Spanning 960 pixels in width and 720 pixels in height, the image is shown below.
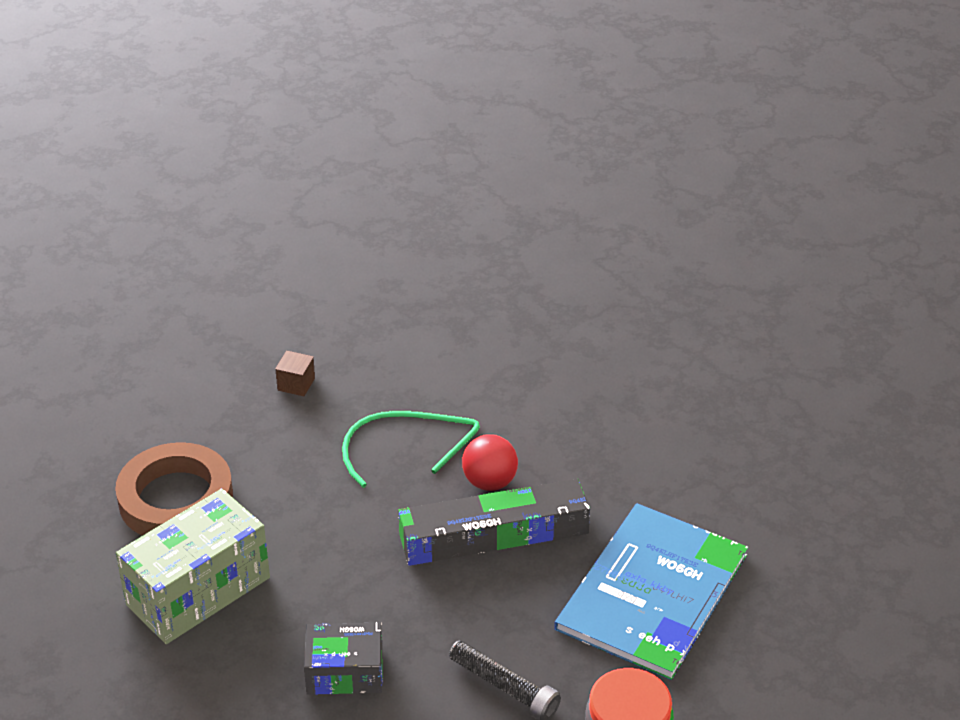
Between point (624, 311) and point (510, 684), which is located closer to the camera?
point (510, 684)

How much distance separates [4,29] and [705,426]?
1.229 meters

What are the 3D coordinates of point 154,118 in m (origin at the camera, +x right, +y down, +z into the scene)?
(-0.430, -0.319, 2.284)

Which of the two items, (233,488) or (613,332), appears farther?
(613,332)

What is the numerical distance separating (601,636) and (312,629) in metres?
0.268

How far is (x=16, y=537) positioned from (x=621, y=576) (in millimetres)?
600

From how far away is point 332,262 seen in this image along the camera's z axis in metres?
2.052

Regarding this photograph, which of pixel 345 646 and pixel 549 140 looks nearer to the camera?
pixel 345 646

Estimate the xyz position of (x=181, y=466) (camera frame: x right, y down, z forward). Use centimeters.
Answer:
(-30.7, 11.0, 177.9)

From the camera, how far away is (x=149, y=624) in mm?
1623

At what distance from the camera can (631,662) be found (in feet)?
5.243

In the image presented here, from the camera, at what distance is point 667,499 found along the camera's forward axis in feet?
5.766

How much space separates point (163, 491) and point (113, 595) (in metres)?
0.143

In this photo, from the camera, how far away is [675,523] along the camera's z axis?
171.5 centimetres

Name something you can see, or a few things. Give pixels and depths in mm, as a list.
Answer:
- box (343, 658): 1552 mm

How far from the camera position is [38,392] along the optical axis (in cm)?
187.7

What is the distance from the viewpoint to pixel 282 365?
186.4 centimetres

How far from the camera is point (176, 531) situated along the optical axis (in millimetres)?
1620
